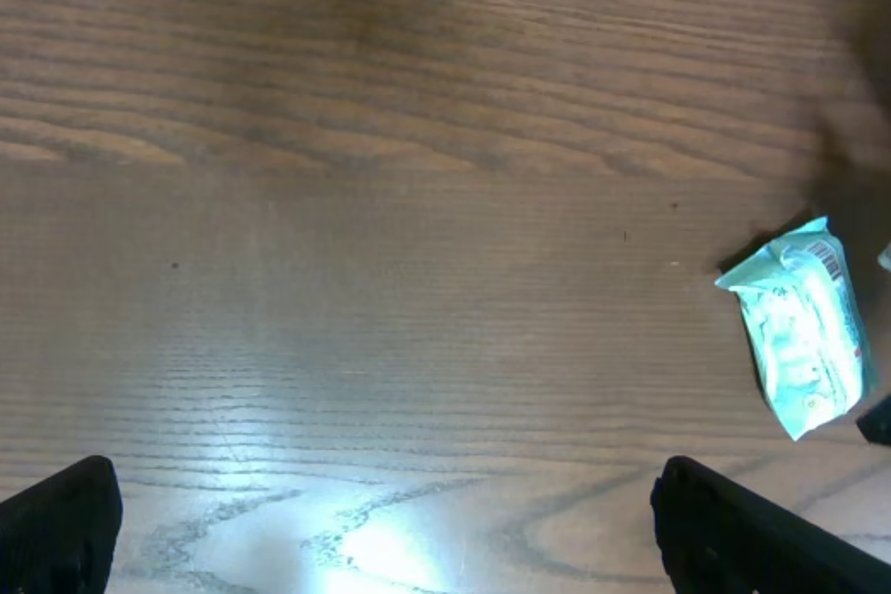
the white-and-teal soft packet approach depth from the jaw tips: 23 cm
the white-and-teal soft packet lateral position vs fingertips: 24 cm right
